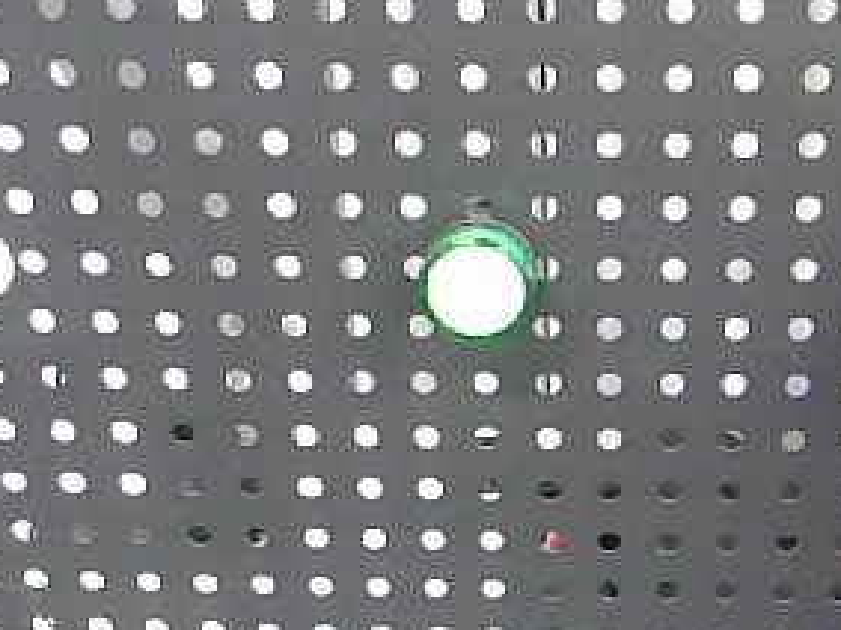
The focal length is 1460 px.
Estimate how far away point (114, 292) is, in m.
0.364
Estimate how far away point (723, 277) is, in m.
0.358
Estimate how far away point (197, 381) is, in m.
0.373
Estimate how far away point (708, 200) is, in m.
0.349
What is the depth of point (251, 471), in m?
0.384
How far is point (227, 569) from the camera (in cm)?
39.9
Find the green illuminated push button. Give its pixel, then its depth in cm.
(479, 280), 34.6 cm
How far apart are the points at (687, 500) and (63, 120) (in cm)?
18.1
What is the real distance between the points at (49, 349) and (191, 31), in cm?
9.3
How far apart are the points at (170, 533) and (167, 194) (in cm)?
9.7
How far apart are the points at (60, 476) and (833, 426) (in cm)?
20.5
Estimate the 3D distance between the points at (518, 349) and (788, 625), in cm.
10.9
